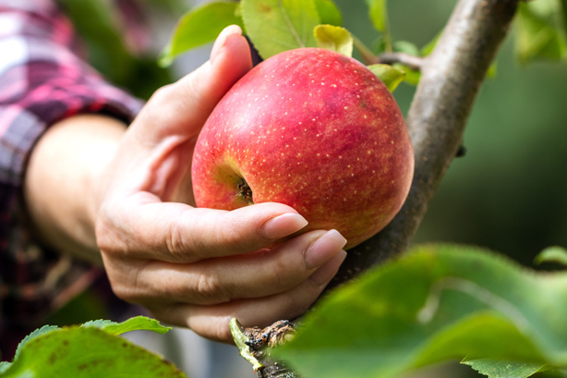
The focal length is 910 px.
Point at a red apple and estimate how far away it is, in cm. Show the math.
Position in the image: (308, 144)
Opposite edges: (201, 131), (412, 157)
Span in the image = sqrt((412 - 201)**2 + (157 - 131)**2) = 213 px
Real span ~ 7.8 cm
Depth = focal length * real span / span in the image = 910 * 7.8 / 213 = 33.3 cm
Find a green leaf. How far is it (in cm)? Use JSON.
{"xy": [433, 317], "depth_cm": 22.9}
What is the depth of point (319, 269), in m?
0.337
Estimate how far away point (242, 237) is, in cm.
33.1
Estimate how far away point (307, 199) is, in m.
0.330
